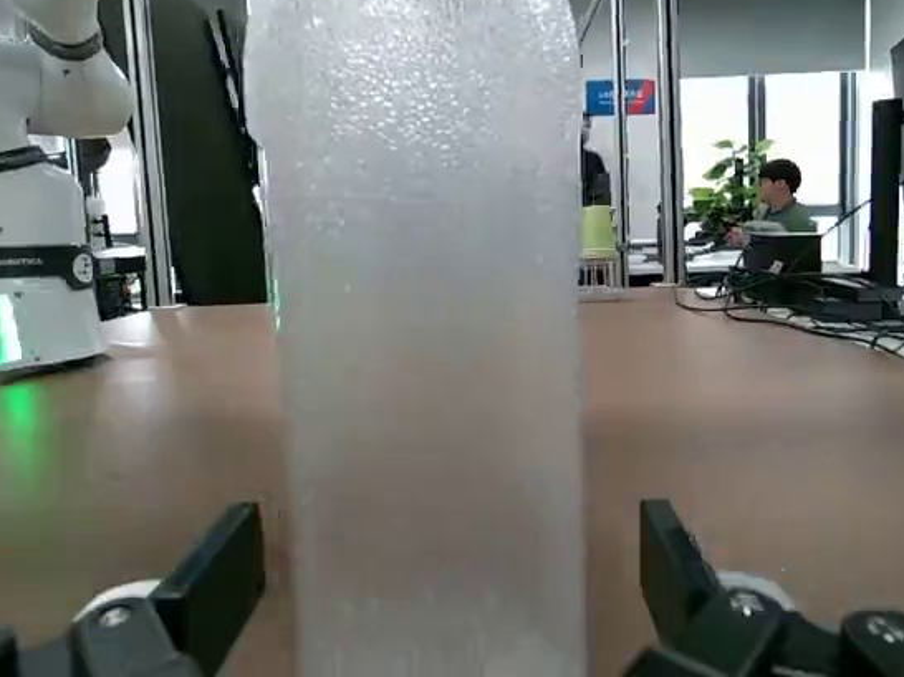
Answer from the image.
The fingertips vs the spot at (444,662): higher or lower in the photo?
higher

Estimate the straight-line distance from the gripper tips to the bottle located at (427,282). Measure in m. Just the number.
0.072

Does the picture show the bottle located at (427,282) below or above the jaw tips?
above

